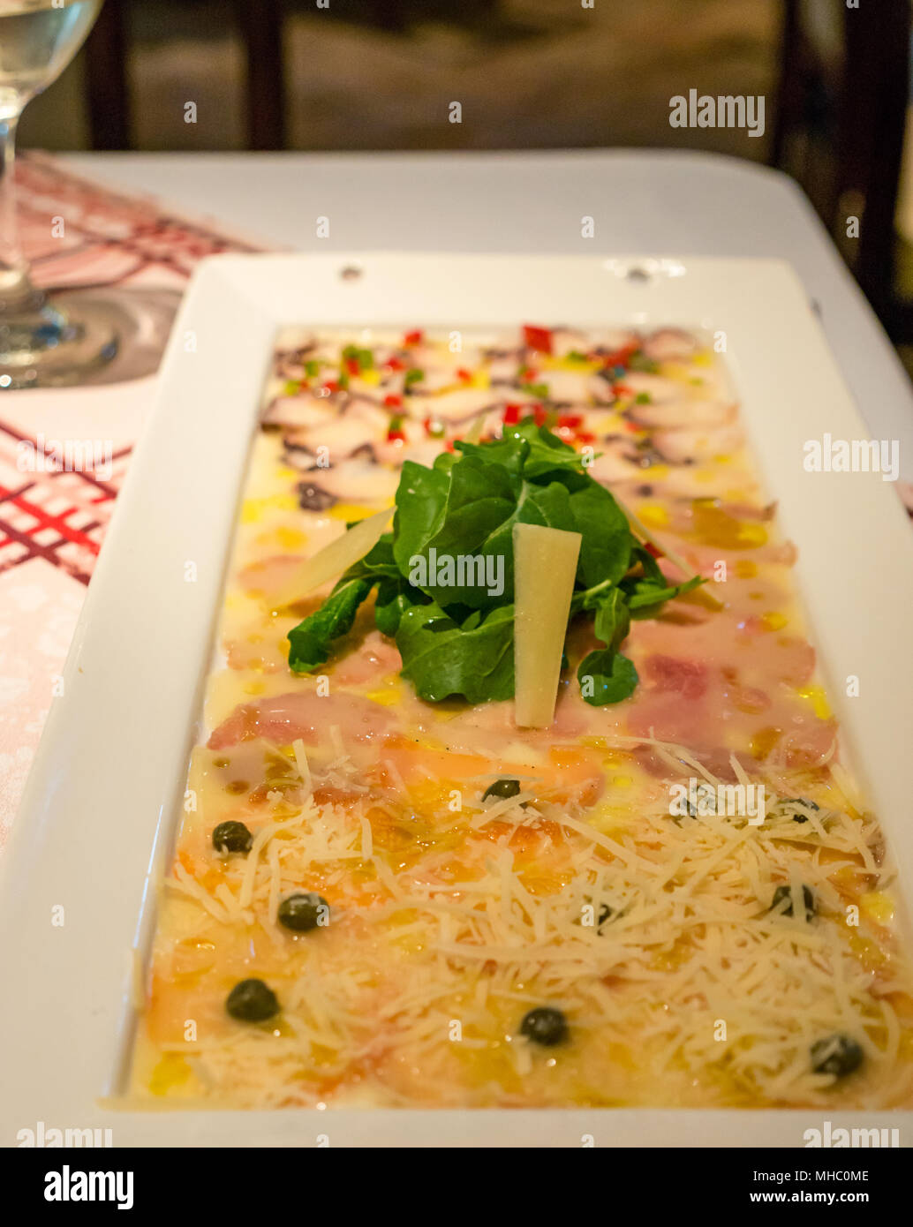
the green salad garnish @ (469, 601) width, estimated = 8.7 centimeters
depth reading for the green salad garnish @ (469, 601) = 48.7 centimeters
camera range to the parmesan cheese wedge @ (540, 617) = 47.8 centimeters
